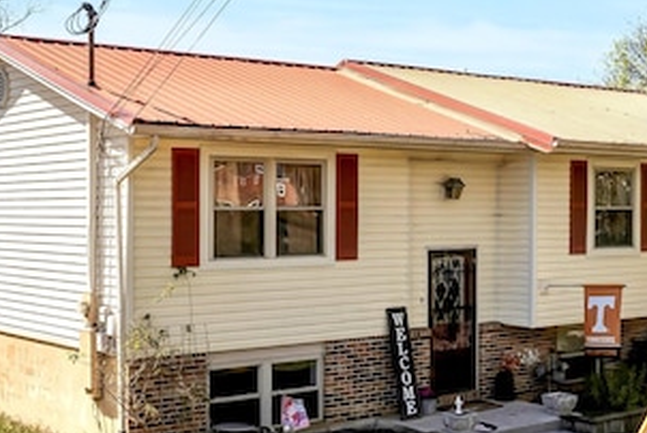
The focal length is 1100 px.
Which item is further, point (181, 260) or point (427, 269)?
point (427, 269)

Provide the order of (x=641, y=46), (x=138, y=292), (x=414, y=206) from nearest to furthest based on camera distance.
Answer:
(x=138, y=292) < (x=414, y=206) < (x=641, y=46)

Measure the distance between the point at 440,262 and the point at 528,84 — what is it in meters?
6.54

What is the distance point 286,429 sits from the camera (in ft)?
44.5

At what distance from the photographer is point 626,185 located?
16977mm

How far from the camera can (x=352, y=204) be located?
46.1 feet

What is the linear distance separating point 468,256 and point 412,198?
1.38 metres

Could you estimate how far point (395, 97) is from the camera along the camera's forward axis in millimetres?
16992

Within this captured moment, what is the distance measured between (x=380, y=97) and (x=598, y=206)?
147 inches

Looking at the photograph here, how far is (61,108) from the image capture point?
13859 mm

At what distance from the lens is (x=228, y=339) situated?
1319cm

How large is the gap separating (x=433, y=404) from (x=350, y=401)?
1331mm

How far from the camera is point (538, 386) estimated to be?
16334mm

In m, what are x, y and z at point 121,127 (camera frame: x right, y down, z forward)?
(-2.15, -0.95, 11.97)

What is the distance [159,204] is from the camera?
1271 cm

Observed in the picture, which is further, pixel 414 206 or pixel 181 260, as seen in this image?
pixel 414 206

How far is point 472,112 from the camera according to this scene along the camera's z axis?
52.4ft

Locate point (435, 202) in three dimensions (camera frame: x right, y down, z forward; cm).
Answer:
(157, -19, 1530)

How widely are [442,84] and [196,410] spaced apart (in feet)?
25.2

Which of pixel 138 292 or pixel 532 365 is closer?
pixel 138 292

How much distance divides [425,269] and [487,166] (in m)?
1.90

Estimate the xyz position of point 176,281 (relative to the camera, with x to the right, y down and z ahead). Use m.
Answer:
(-1.66, 0.74, 12.78)

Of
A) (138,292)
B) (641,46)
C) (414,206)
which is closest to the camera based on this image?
(138,292)
